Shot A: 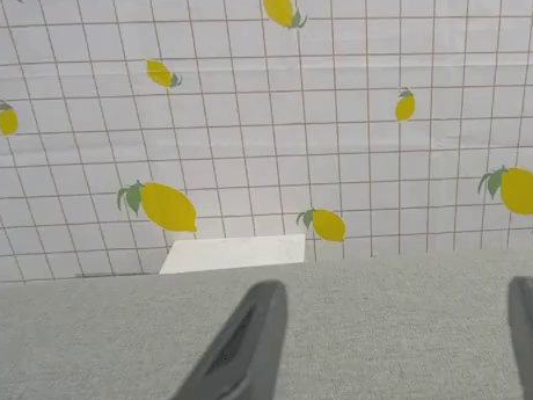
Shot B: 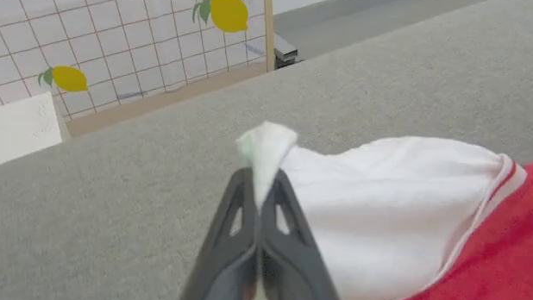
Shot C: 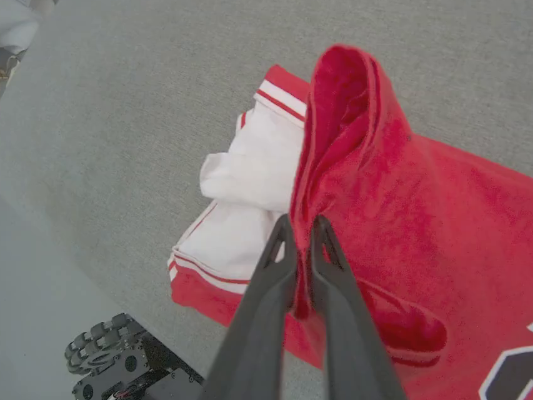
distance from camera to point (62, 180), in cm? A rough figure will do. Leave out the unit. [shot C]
37
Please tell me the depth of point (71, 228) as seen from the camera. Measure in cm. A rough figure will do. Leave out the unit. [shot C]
35
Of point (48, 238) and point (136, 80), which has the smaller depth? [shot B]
point (48, 238)
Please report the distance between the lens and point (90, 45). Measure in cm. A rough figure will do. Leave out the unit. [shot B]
75
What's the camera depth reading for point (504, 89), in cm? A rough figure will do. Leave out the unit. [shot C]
19
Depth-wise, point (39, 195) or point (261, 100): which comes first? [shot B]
point (39, 195)
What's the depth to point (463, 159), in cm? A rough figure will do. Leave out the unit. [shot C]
16
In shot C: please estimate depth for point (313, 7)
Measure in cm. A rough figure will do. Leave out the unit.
26
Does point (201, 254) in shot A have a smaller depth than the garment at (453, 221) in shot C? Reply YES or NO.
NO
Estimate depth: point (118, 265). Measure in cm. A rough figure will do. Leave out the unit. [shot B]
24
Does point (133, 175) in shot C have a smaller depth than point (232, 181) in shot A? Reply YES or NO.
YES
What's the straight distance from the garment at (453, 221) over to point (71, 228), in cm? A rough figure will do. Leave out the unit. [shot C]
37
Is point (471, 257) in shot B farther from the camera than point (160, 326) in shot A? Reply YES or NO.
NO
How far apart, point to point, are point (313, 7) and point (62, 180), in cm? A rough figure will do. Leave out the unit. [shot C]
33
